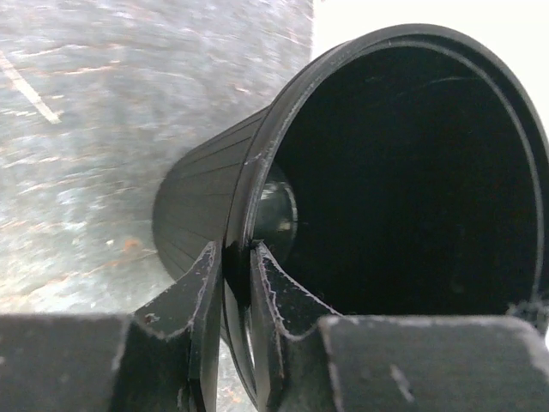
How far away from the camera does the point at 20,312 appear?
0.29m

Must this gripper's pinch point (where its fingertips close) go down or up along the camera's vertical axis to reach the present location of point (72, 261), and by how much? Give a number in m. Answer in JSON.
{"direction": "down", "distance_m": 0.034}

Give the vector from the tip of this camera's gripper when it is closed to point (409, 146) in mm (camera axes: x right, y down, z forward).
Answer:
(115, -61, 136)

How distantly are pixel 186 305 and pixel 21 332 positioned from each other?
52mm

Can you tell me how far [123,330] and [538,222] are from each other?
27.9cm

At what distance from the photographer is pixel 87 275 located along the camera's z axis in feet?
1.10

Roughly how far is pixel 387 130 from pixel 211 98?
0.775 feet

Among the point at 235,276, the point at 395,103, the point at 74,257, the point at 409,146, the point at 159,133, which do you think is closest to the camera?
the point at 235,276

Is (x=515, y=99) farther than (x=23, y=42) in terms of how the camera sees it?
No

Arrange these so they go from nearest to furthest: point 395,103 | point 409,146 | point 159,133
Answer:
1. point 395,103
2. point 409,146
3. point 159,133

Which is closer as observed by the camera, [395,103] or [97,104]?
[395,103]

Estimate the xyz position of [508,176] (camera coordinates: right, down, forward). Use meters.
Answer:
(0.152, -0.019, 0.256)

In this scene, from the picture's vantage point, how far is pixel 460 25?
19.02 inches

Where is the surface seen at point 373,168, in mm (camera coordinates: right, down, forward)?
(81, -31, 317)

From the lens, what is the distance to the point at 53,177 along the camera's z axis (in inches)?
12.29

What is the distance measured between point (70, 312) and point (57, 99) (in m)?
0.19

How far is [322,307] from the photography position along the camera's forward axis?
8.0 cm

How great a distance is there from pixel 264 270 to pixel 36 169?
0.29 metres

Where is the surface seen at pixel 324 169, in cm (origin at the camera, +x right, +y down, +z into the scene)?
(4.6, -3.4, 35.0)

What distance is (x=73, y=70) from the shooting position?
0.32 meters

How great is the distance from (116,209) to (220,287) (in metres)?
0.30

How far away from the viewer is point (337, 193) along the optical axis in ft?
1.15

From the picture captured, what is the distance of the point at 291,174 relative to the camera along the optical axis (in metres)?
0.38

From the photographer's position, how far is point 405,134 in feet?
0.91

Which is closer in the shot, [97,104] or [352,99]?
[352,99]

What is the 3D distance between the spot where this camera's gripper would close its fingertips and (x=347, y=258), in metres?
0.20

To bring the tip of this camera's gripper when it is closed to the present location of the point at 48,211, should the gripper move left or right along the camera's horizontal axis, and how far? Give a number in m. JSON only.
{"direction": "left", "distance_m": 0.184}
